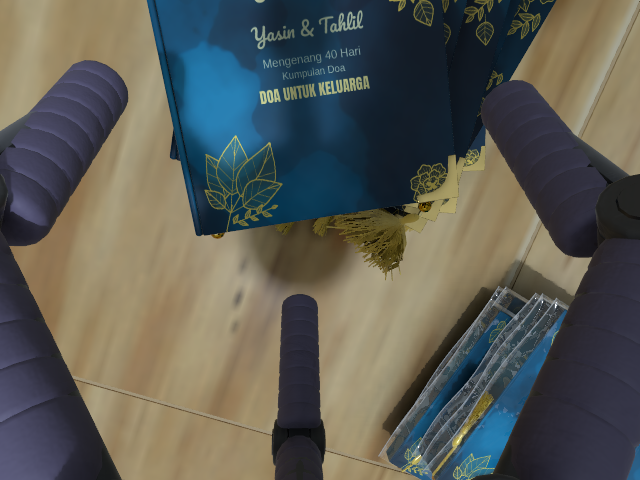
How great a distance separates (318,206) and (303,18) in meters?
0.070

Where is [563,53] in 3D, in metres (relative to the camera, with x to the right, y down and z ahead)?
(0.187, -0.143, 0.334)

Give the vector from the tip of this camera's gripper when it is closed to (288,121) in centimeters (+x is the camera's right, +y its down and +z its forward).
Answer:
(-0.8, -2.9, 3.9)

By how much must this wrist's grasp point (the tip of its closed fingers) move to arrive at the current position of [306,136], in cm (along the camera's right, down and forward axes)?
(-0.1, -2.4, 4.1)

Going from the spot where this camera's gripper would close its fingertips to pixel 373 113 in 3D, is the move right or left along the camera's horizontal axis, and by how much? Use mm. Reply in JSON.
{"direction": "right", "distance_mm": 25}

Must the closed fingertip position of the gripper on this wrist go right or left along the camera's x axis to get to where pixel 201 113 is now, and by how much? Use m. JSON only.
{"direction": "left", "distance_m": 0.041}

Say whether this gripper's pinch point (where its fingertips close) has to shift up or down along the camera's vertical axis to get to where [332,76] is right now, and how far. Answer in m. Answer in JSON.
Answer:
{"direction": "up", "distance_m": 0.046}

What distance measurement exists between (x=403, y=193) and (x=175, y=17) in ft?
0.355

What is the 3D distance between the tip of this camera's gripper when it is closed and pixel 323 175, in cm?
4.5

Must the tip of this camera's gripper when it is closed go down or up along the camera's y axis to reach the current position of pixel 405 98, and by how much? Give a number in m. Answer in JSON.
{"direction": "up", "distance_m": 0.039}

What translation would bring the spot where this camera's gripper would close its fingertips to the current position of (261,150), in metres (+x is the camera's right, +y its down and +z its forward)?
(-0.018, -0.019, 0.041)

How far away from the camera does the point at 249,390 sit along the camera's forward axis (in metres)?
0.372

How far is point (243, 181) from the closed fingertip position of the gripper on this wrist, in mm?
50

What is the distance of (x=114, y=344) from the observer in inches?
14.01

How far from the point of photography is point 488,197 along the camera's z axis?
1.155 ft

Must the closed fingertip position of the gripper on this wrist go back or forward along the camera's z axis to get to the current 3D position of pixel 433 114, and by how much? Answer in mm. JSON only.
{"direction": "forward", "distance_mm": 42}

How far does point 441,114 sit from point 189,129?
0.322 ft

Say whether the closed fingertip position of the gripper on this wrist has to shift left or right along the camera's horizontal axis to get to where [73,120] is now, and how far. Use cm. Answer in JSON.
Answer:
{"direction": "left", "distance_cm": 4.4}

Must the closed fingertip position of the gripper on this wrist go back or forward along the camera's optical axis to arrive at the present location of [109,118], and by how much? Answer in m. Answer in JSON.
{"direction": "back", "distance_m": 0.035}

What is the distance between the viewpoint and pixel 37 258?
338 millimetres
